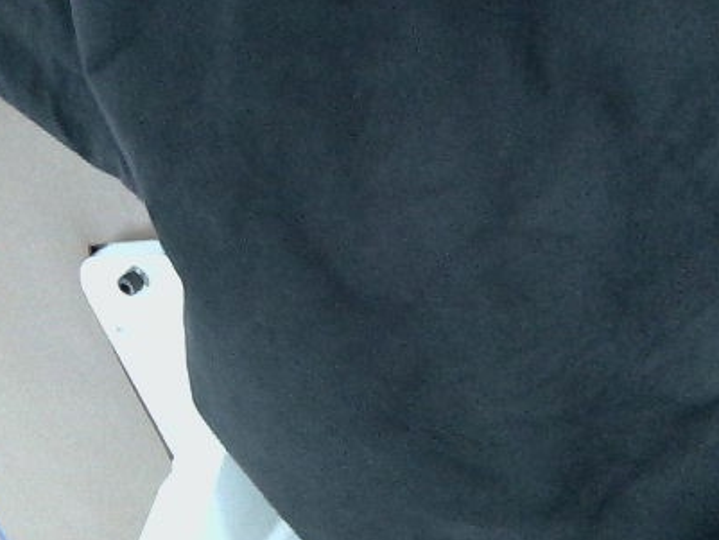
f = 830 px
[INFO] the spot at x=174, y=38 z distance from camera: 0.254 m.
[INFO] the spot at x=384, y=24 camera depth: 0.232 m.
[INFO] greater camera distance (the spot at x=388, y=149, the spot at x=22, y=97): The spot at x=22, y=97.
